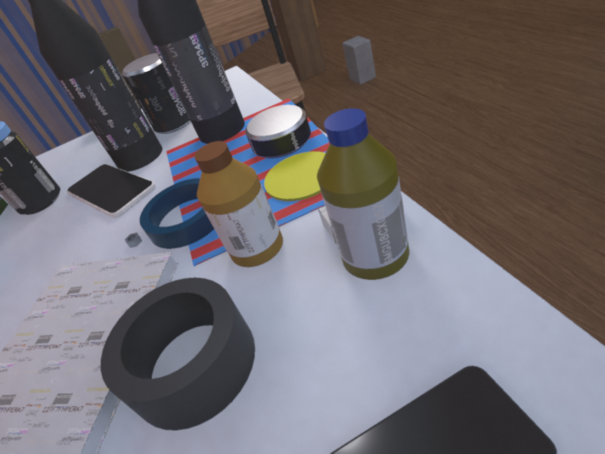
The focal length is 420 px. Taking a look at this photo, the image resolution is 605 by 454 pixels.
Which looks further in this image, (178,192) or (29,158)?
(29,158)

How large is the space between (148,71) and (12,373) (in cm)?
45.4

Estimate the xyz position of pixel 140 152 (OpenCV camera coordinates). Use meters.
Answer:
(-0.243, -0.112, 0.636)

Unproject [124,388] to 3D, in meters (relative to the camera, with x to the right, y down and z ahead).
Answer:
(-0.125, 0.113, 0.297)

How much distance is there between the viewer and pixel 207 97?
0.59 meters

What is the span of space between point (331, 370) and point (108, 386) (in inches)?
6.35

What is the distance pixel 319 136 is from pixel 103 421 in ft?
1.33

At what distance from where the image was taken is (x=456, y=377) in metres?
0.28

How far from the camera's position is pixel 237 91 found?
2.521 ft

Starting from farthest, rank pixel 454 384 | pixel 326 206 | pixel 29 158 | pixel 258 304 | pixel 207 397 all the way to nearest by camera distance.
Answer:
pixel 29 158, pixel 258 304, pixel 326 206, pixel 207 397, pixel 454 384

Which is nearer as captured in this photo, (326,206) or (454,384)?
(454,384)

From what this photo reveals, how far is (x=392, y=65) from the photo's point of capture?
2695 millimetres

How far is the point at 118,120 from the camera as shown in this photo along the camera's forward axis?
23.58 inches

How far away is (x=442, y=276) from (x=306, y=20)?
2.69 metres

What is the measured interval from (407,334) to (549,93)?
7.006 feet

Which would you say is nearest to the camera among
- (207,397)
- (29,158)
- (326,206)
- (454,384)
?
(454,384)

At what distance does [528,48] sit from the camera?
7.829ft

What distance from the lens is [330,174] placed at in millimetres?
314

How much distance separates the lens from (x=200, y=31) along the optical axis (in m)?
0.55

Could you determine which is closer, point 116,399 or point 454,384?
point 454,384

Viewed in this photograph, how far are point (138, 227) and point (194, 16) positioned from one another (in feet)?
0.91

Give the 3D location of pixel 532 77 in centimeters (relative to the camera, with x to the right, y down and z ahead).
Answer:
(116.7, -75.9, 215.4)

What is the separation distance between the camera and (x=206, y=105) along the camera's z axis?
598mm
